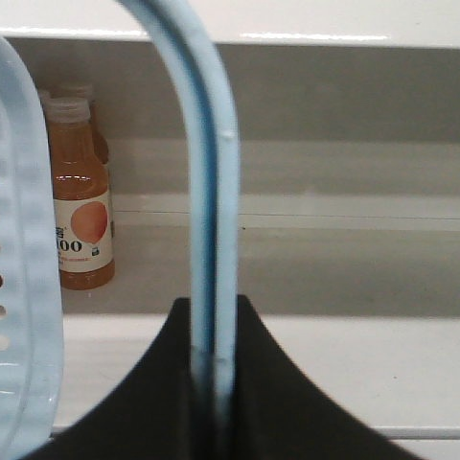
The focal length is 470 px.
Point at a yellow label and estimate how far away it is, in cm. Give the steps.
Location: (82, 219)
Opposite edges: (81, 200), (86, 271)
Apparent span = sqrt((86 - 81)^2 + (271 - 200)^2) = 71 px
True span: about 7.9 cm
Depth = focal length * true span / apparent span = 470 * 7.9 / 71 = 52.3 cm
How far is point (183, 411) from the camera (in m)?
0.07
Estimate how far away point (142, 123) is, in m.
0.61
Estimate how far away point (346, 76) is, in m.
0.58
